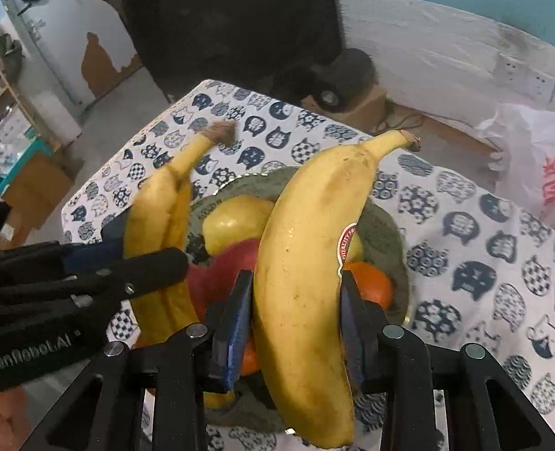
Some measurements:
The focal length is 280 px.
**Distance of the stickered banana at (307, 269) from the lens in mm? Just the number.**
98

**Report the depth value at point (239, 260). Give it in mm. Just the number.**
183

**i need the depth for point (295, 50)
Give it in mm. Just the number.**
680

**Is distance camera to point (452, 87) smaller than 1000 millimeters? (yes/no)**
Yes

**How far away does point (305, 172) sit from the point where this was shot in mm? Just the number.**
114

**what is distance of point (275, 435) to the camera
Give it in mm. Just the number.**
186

